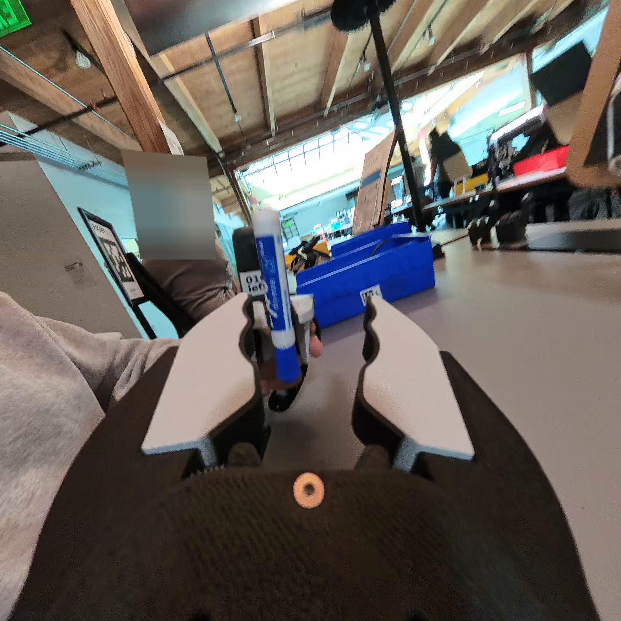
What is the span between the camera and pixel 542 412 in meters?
0.20

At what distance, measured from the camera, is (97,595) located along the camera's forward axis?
38mm

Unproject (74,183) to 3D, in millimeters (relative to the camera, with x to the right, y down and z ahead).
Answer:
(-3300, -1778, 3649)

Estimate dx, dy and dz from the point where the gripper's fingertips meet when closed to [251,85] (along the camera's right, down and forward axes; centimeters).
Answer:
(-96.3, -366.0, 410.7)

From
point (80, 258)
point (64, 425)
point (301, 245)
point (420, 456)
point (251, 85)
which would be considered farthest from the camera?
point (251, 85)

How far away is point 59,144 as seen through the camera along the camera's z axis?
3.51m

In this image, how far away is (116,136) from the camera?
153.61 inches

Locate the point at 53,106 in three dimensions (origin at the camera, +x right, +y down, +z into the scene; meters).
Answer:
(-2.810, -2.233, 2.849)

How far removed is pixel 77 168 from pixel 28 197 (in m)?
0.77

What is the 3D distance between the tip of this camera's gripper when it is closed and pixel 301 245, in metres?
1.45

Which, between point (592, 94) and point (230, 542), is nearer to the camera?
point (230, 542)

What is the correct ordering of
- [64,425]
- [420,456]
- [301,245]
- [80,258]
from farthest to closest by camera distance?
[80,258] > [301,245] > [64,425] > [420,456]

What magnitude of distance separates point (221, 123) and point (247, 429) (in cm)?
633.5

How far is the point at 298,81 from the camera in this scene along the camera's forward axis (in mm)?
4617

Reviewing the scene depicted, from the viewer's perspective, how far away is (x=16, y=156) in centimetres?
313.8

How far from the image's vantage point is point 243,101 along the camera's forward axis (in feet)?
15.01

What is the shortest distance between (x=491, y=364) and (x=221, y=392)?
28.8 cm

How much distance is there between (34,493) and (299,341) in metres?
0.26

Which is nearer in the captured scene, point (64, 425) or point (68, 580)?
point (68, 580)

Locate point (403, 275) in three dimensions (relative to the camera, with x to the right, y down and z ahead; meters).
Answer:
(0.184, -0.070, 0.514)

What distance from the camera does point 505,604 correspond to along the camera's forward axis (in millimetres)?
38

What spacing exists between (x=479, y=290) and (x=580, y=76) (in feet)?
5.88

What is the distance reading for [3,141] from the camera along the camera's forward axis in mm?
2736

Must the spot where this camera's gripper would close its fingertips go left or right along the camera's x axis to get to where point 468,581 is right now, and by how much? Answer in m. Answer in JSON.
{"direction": "right", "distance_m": 0.025}

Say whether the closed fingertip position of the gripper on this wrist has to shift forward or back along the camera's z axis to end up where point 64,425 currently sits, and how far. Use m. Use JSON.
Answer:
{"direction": "forward", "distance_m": 0.133}

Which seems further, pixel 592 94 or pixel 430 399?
pixel 592 94

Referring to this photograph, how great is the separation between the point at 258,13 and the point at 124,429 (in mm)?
2728
